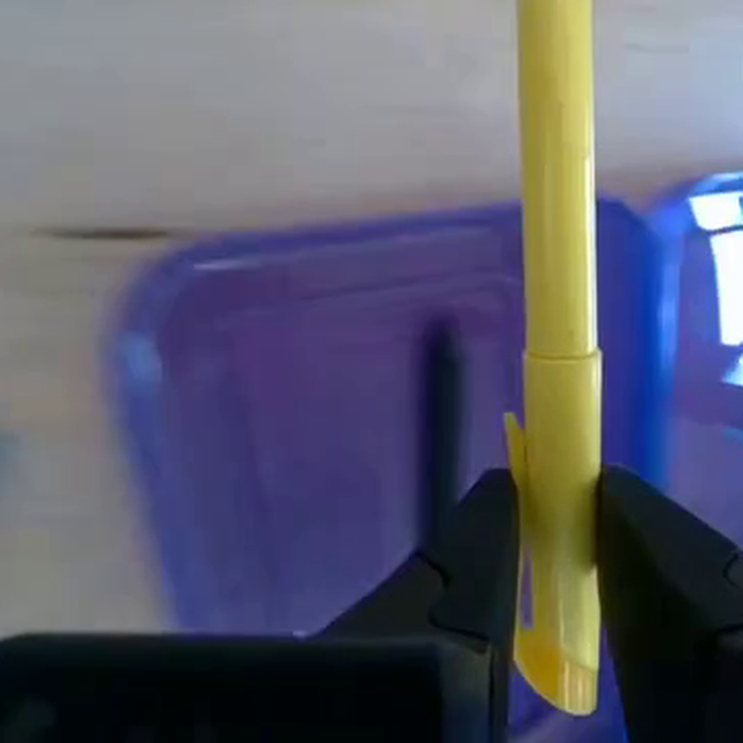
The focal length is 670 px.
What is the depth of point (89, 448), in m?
0.166
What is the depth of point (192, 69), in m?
0.157
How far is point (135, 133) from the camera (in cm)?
15.4
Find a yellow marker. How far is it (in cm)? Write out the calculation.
Position in the image: (556, 446)
Edges: (525, 357), (599, 357)
Size in the image = 599 - 525 = 74 px
Physical size ≈ 1.0 cm
Distance = focal length × physical size / size in the image = 670 × 1.0 / 74 = 9.1 cm
